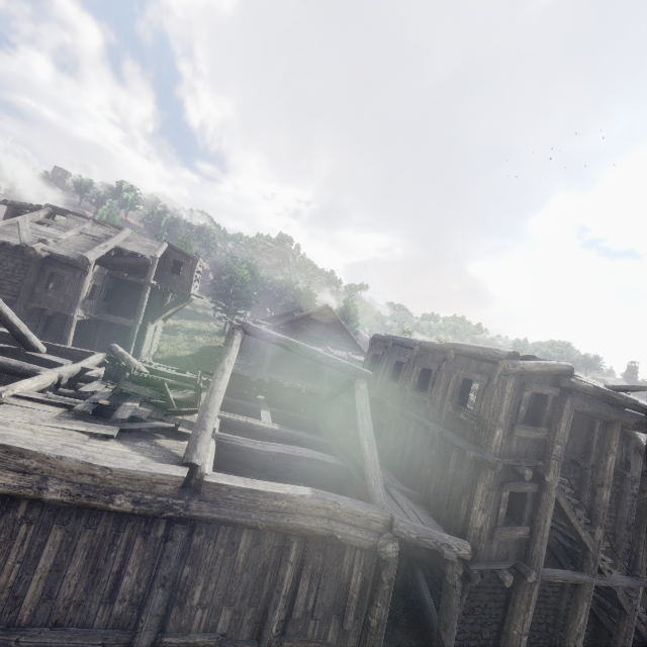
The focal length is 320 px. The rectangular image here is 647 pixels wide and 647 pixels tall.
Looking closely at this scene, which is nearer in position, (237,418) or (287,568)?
(287,568)

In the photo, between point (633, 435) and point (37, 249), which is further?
point (37, 249)

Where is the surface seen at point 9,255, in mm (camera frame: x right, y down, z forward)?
(-16101, -3500, 16594)

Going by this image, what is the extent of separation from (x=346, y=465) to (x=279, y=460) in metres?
2.06

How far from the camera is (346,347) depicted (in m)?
27.3

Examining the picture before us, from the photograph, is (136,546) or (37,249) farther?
(37,249)

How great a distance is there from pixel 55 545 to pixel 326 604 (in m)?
5.50

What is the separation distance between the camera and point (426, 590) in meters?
9.70

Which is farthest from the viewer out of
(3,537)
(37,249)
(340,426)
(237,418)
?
(37,249)

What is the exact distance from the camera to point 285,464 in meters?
9.16

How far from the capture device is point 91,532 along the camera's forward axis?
236 inches

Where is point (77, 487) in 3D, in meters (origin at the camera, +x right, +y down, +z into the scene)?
(-4.49, 3.00, 5.90)

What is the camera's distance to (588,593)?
31.8 feet

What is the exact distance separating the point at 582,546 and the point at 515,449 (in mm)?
4290

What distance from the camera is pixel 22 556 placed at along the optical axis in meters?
5.71

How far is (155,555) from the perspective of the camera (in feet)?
20.5

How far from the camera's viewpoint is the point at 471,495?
899cm

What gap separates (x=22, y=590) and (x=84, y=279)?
15.9 meters

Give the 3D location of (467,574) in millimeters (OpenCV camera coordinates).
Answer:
(3709, 6467, 8328)

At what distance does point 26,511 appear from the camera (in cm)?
575

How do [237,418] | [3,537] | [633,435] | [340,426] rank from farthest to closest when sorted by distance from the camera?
[633,435] → [340,426] → [237,418] → [3,537]

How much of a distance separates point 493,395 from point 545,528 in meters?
3.99

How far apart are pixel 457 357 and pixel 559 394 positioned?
2991 millimetres
